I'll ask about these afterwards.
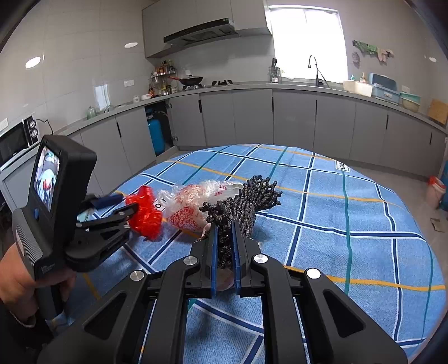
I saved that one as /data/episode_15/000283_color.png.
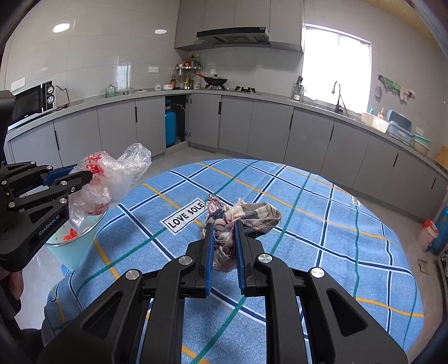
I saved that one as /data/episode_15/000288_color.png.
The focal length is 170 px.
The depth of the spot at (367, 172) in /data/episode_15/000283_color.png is 1.4 m.
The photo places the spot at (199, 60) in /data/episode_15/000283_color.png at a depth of 2.0 m.
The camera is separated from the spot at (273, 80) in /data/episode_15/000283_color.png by 1.8 m.
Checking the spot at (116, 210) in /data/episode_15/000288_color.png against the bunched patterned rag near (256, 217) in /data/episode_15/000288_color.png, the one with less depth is the bunched patterned rag near (256, 217) in /data/episode_15/000288_color.png.
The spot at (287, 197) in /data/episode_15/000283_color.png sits 0.3 m from the camera.
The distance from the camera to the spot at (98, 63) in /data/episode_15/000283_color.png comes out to 1.3 m.
